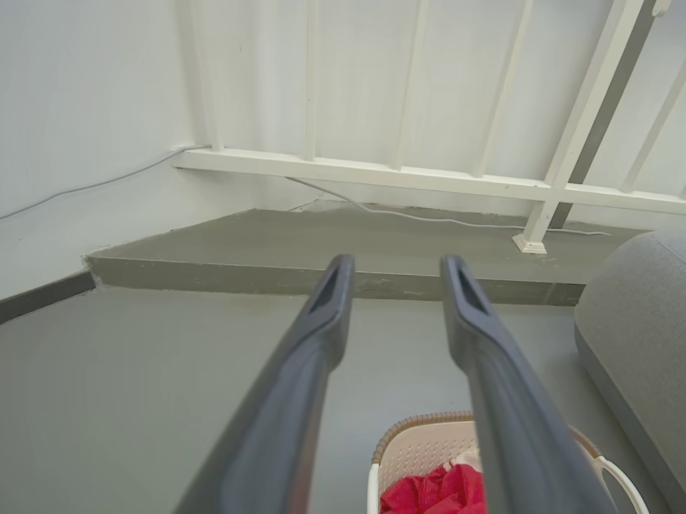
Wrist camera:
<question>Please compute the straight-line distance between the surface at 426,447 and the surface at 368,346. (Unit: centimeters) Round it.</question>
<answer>25 cm or so.</answer>
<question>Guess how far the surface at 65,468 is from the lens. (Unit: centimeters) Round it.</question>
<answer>That's 48 cm.</answer>
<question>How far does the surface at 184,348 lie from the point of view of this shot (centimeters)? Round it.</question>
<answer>65 cm from the camera.</answer>
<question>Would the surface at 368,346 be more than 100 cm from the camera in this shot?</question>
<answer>Nope</answer>
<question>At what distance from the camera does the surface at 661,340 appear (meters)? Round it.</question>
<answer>Somewhere near 0.42 m.</answer>
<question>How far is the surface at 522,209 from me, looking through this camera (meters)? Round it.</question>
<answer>Approximately 1.00 m.</answer>
